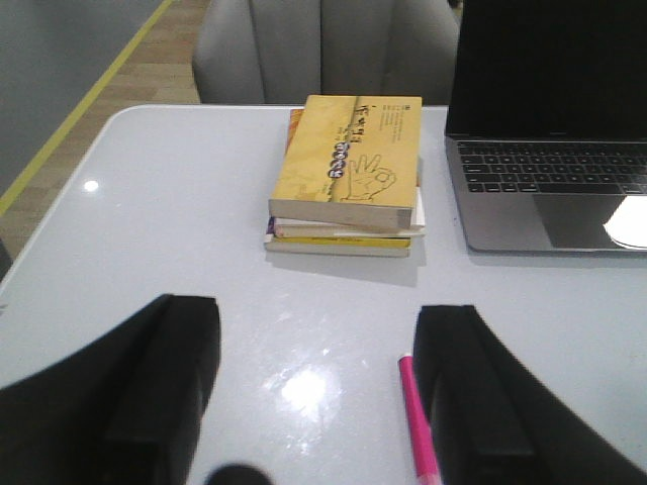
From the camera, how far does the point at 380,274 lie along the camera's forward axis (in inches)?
19.94

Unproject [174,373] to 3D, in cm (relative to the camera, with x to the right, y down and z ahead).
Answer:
(-2.6, 2.7, 8.7)

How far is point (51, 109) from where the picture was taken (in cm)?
206.4

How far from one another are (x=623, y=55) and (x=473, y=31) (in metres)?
0.184

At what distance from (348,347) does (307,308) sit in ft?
0.185

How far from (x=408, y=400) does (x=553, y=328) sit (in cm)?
16.1

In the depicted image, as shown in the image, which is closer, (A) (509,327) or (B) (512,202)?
(A) (509,327)

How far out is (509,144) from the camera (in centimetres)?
65.1

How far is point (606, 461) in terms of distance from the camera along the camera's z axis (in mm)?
67

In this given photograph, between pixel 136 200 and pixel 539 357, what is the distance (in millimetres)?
464

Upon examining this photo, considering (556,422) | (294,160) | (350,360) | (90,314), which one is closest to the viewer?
(556,422)

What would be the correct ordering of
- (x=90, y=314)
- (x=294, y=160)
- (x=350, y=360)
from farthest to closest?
1. (x=294, y=160)
2. (x=90, y=314)
3. (x=350, y=360)

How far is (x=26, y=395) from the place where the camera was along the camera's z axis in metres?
0.071

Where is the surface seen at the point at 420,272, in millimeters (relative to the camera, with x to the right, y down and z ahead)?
(98, 54, 508)

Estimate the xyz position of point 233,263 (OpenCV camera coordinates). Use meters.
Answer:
(-0.096, 0.045, 0.522)

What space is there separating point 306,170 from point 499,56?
0.285 meters

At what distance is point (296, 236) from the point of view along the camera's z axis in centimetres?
52.0

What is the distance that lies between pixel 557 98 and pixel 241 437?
54.1 centimetres

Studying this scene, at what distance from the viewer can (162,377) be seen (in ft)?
0.281

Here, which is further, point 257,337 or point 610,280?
point 610,280

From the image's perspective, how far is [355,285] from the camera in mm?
496

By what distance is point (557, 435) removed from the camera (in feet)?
0.238
